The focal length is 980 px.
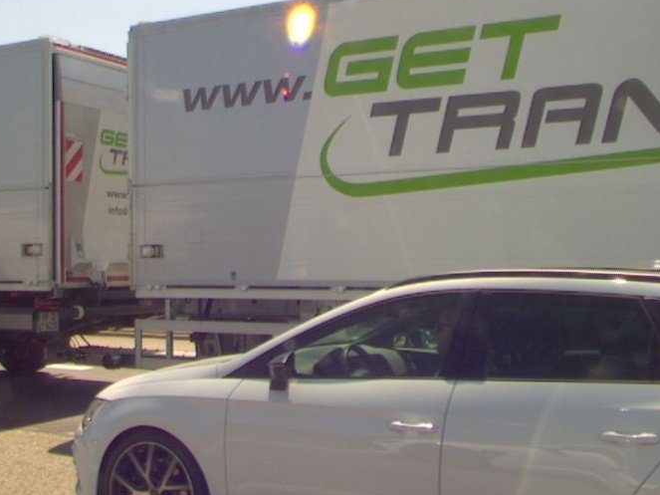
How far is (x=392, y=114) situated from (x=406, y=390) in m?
4.07

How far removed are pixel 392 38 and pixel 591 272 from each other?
3.85 meters

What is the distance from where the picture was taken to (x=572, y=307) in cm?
404

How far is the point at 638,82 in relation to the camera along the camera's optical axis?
282 inches

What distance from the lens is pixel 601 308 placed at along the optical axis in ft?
13.3

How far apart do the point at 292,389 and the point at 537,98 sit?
386 cm

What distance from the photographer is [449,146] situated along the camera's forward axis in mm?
7806

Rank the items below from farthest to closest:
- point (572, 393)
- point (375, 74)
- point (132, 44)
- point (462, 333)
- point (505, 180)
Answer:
point (132, 44) → point (375, 74) → point (505, 180) → point (462, 333) → point (572, 393)

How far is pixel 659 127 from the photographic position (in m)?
7.10

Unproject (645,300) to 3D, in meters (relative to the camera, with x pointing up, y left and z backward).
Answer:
(-0.21, -1.28, -4.09)

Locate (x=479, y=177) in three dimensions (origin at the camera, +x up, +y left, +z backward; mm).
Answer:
(518, -1149, -7697)

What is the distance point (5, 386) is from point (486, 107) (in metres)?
6.65

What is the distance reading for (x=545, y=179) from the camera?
7607 mm

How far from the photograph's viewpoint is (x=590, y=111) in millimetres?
7319

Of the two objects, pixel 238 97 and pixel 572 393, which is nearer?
pixel 572 393

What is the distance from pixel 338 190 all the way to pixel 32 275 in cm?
358

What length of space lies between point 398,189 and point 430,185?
272 mm

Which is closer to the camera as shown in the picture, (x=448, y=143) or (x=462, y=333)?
(x=462, y=333)

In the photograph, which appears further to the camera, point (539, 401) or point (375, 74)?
point (375, 74)

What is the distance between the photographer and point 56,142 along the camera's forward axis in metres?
9.65

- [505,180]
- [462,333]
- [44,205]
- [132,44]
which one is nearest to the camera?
[462,333]

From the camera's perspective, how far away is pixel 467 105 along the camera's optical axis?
7740mm

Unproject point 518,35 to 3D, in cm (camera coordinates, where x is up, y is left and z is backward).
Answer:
(156, -142, -760)
